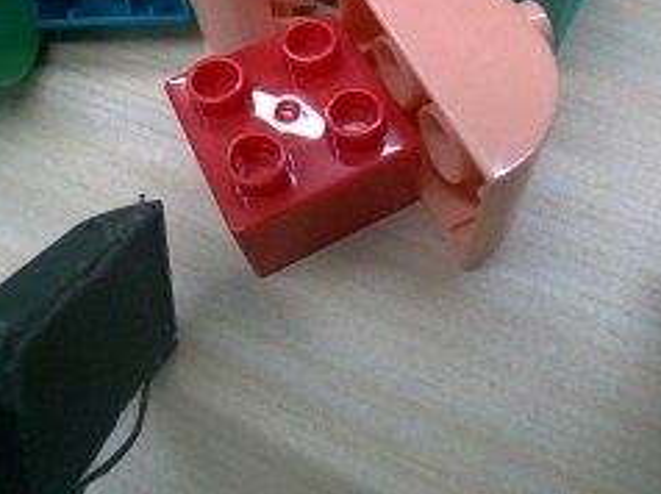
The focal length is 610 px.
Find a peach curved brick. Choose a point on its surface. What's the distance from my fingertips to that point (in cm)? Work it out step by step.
Where the fingertips would meet: pixel (432, 220), depth: about 11.2 cm
Peach curved brick: pixel (456, 40), depth: about 8.6 cm
Ahead = object depth - fingertip depth = 8.6 - 11.2 = -2.6 cm
Right of the fingertips: about 0.1 cm
Down from the fingertips: about -2.7 cm
Total distance = sqrt(ahead^2 + right^2 + down^2) = sqrt((-2.6)^2 + 0.1^2 + (-2.7)^2) = 3.7 cm
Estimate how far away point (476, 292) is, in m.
0.102
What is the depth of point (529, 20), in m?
0.091
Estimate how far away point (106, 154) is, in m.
0.116
